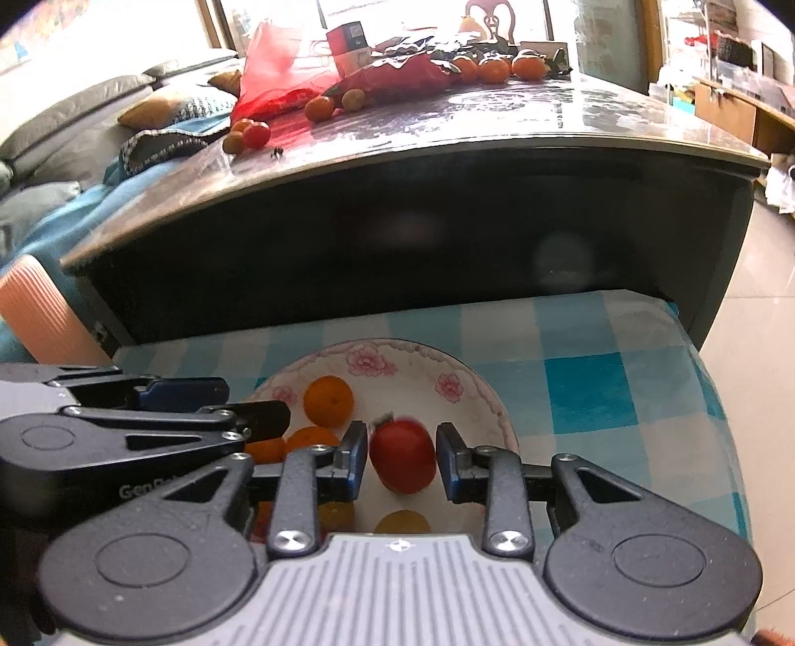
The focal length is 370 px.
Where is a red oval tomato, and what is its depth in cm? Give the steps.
Pixel: (401, 447)
Edge pixels: (375, 470), (431, 442)
Apparent size = sqrt((431 - 375)**2 + (470 - 442)**2) = 63 px
Physical size ~ 2.4 cm
Distance = focal length * physical size / apparent size = 370 * 2.4 / 63 = 14.1 cm
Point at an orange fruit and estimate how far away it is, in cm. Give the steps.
Pixel: (327, 398)
Edge pixels: (303, 401), (353, 401)
Apparent size = 353 - 303 = 50 px
Physical size ~ 3.2 cm
Distance = focal length * physical size / apparent size = 370 * 3.2 / 50 = 23.7 cm
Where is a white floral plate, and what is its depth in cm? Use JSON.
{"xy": [390, 375], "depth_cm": 23.8}
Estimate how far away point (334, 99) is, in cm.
34.9
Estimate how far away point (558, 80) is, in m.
0.36
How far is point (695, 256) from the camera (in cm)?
20.9
